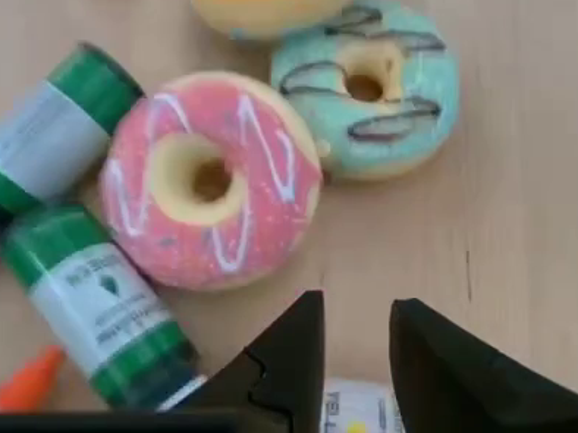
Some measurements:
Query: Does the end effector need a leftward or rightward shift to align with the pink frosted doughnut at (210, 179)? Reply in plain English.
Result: Left, as far as I can tell.
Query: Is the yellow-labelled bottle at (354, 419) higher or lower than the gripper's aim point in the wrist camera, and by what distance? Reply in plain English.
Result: Jog 58 millimeters down.
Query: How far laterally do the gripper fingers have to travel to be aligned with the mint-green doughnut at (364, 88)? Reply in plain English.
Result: 11 millimeters right, more or less.
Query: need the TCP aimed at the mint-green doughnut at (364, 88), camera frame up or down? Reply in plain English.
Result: Looks like up.
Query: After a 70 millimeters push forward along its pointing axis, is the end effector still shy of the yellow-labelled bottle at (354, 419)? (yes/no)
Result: No
